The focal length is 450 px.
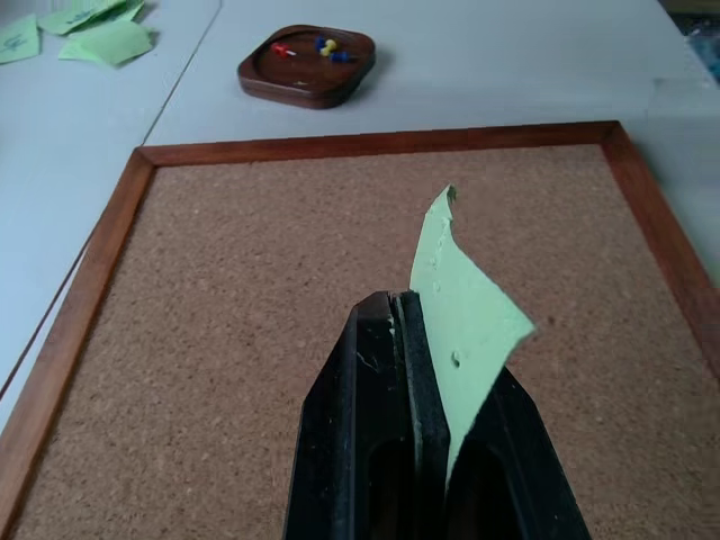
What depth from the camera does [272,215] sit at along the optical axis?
9.27 inches

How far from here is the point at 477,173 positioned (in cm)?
24.4

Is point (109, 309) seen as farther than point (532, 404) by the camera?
Yes

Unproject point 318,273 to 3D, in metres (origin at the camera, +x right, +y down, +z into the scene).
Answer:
(-0.019, 0.001, 0.210)

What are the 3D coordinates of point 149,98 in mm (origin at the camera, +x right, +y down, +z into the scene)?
(-151, -125, 315)

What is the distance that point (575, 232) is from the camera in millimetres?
216

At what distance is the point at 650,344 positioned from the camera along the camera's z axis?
178 millimetres

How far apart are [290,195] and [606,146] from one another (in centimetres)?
18.1

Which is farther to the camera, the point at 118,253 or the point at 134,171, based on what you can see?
the point at 134,171

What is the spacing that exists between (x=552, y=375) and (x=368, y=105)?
0.680 ft

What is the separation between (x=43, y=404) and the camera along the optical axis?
0.178m

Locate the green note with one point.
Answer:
(467, 316)

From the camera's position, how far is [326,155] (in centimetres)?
26.2

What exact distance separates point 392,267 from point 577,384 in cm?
9.2

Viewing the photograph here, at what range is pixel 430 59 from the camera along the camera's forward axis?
32.7 cm

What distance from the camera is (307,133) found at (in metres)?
0.282

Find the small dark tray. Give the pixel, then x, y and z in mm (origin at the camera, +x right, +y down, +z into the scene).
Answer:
(306, 68), at (-38, -145, 313)

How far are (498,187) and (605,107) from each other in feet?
0.366

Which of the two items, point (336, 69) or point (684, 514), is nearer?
point (684, 514)
